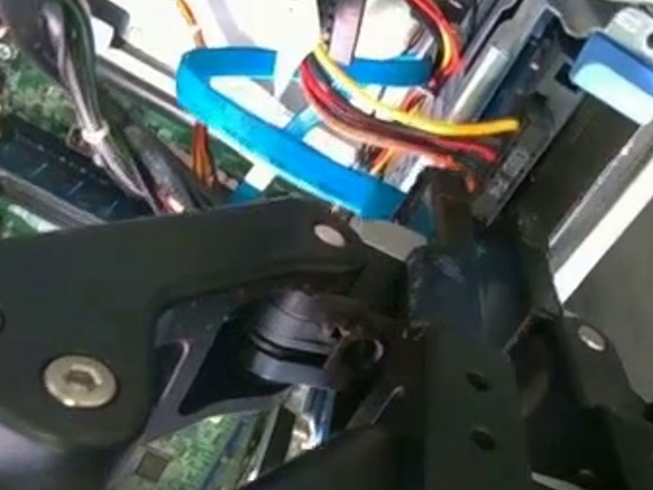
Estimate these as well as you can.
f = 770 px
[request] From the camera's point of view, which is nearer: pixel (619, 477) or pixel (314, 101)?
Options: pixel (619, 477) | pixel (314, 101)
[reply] pixel (619, 477)
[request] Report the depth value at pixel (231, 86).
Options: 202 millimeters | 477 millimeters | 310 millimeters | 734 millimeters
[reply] 310 millimeters
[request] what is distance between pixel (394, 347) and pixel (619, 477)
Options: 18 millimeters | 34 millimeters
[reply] 34 millimeters
